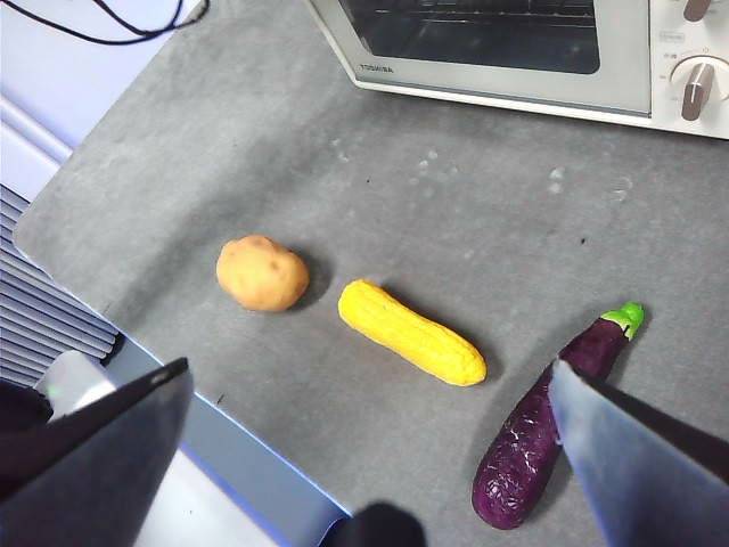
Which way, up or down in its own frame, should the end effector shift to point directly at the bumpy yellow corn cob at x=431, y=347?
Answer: down
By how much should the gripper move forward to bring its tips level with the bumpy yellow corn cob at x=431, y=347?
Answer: around 198 mm
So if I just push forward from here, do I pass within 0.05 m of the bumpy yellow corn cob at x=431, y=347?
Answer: no
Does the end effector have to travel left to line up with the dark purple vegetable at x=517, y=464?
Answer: no
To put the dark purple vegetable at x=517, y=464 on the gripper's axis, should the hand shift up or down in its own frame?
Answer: down
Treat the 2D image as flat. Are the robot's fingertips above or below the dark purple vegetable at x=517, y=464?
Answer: above
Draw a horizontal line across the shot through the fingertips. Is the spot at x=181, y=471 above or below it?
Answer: below
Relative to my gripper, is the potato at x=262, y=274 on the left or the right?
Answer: left
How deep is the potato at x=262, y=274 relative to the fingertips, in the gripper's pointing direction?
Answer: around 287 mm
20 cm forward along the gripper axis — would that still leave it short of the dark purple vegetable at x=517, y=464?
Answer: no
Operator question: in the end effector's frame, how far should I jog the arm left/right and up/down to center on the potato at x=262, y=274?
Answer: left by 93 mm, then down by 86 mm
